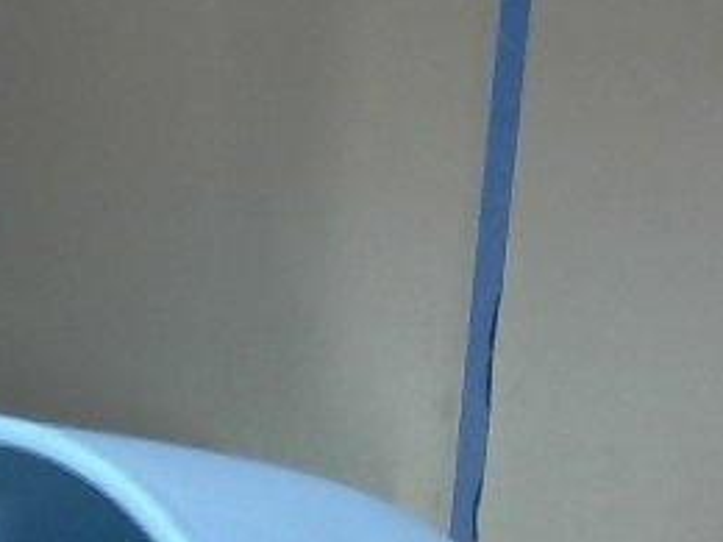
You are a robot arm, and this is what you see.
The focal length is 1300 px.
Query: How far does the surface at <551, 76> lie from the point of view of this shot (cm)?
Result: 28.0 centimetres
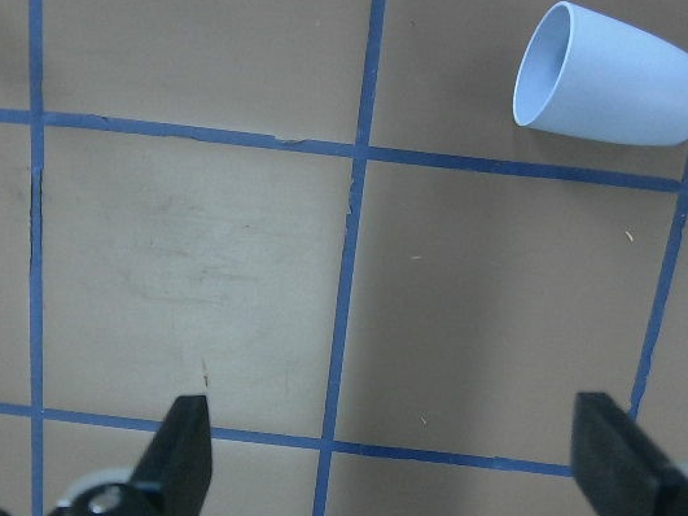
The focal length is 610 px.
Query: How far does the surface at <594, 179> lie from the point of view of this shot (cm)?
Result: 44.2 centimetres
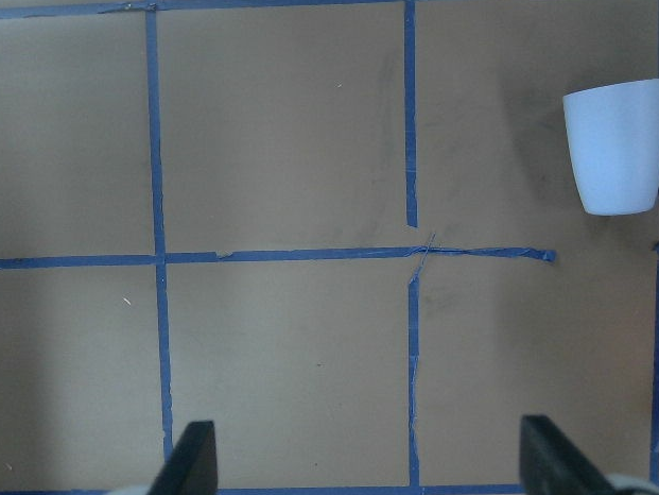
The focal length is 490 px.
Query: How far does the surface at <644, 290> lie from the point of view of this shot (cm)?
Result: 46.8 centimetres
